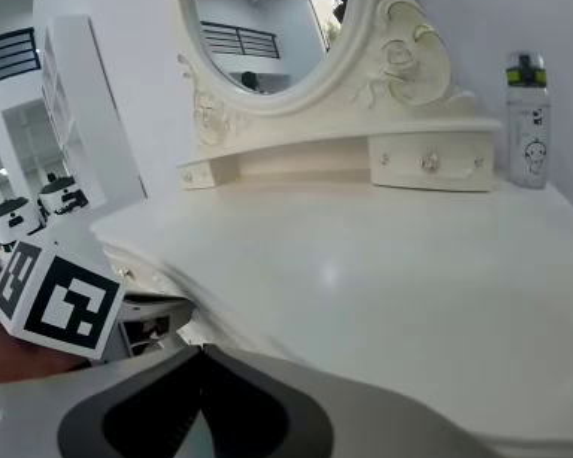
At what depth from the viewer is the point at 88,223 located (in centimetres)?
87.8

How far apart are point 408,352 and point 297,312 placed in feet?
0.237

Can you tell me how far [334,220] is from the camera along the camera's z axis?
0.283m

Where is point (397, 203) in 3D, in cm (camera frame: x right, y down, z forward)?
(14.4, -3.2, 29.8)

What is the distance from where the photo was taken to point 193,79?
55.8cm

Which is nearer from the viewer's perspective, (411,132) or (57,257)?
(57,257)

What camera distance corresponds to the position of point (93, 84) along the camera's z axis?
79.0 cm

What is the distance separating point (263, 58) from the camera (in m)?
0.475

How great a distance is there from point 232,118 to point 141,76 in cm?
55.3

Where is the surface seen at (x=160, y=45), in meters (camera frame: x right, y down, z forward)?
(-0.376, -0.645, 0.565)

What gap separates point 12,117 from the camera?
55.81 inches

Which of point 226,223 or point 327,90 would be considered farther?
point 327,90

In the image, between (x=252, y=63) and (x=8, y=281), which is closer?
(x=8, y=281)

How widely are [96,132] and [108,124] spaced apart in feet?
0.268

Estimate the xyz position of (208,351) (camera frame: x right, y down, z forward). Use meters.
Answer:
(-0.032, 0.055, 0.087)

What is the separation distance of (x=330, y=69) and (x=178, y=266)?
1.433 ft

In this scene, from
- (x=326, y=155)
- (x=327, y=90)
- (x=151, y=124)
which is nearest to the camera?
(x=327, y=90)

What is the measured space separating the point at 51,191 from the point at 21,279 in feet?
8.965

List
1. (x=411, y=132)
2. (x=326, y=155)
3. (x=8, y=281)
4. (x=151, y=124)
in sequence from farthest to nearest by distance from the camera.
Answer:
(x=151, y=124) > (x=326, y=155) > (x=411, y=132) > (x=8, y=281)

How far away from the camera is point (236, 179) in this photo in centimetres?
61.4

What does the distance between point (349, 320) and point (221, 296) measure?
10.0 centimetres

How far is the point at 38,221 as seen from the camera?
1.374m

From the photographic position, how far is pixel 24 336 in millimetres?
62
